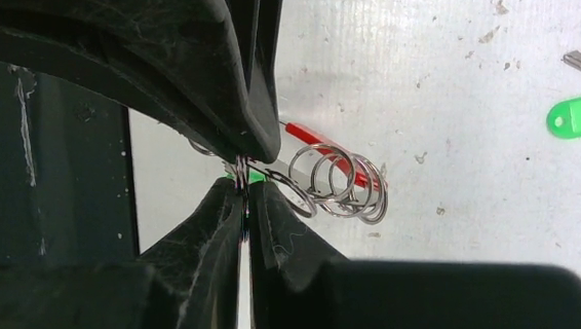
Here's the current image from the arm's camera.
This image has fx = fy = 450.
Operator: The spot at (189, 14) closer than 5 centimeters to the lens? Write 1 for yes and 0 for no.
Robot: 0
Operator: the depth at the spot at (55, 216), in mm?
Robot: About 286 millimeters from the camera.
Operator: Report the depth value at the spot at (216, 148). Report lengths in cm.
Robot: I'd say 12.7 centimeters.
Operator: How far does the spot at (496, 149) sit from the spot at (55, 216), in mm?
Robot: They're about 282 millimeters apart.
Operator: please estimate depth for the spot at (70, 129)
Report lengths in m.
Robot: Somewhere near 0.268 meters.
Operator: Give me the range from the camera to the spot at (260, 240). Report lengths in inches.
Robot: Depth: 3.7 inches.
